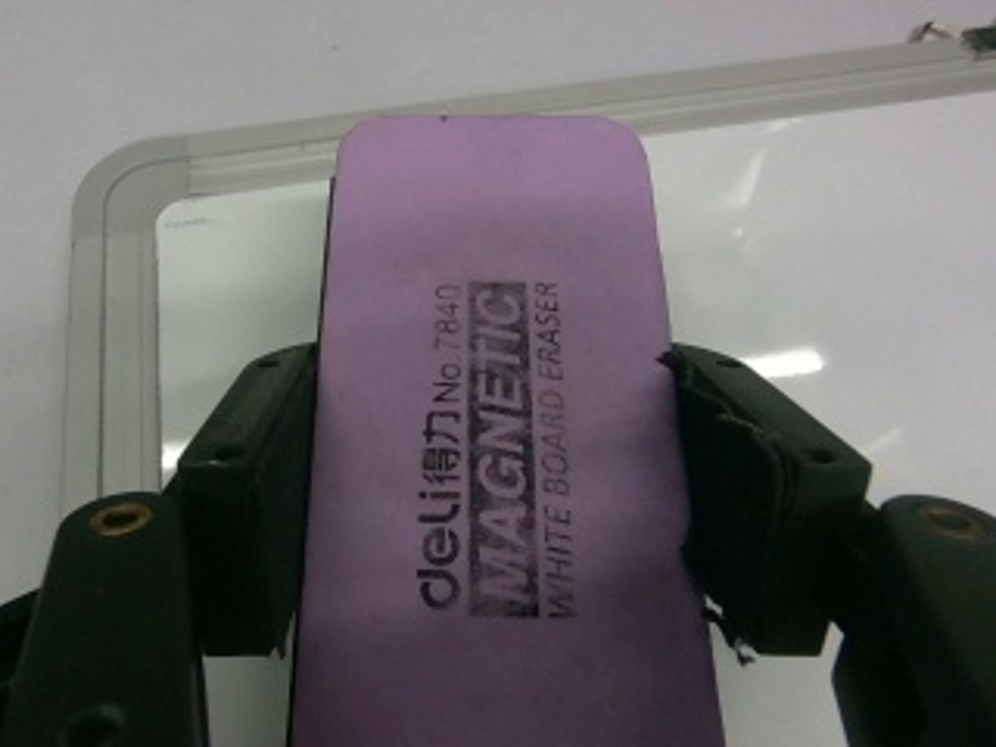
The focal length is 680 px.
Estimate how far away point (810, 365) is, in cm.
13.4
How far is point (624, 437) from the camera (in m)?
0.08
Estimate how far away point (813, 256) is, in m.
0.14
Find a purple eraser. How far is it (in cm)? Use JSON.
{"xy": [502, 627], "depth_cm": 7.6}
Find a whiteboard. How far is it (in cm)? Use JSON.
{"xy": [873, 228], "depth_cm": 14.7}
